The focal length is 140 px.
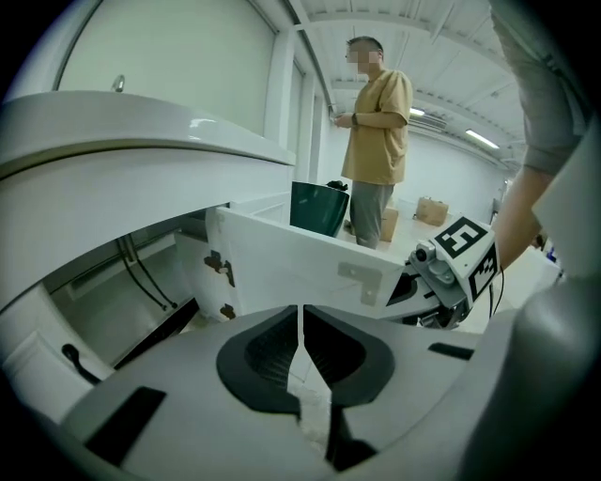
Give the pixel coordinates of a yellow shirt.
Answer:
(376,131)

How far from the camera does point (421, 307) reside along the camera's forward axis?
0.387 feet

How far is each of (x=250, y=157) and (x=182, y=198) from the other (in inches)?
7.31

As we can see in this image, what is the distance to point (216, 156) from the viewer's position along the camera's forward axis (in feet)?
0.643

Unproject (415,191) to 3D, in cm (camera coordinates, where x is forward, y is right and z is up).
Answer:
(366.0, 362.2, 149.6)

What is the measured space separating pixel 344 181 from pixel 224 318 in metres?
4.693

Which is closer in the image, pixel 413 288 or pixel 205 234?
pixel 413 288

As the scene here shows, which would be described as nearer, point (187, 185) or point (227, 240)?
point (187, 185)

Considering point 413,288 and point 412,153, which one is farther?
point 412,153

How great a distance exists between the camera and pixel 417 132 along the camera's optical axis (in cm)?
302.4

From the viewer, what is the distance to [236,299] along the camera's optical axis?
12.26 inches

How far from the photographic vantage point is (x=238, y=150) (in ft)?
0.740

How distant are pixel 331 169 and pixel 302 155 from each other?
7.798 ft

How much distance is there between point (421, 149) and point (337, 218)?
4.961 meters

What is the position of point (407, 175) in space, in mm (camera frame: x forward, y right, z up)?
(3588, 3284, 1961)

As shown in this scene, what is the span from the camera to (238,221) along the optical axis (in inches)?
8.48

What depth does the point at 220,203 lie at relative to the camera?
0.231 metres

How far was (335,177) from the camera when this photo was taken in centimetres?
431.3
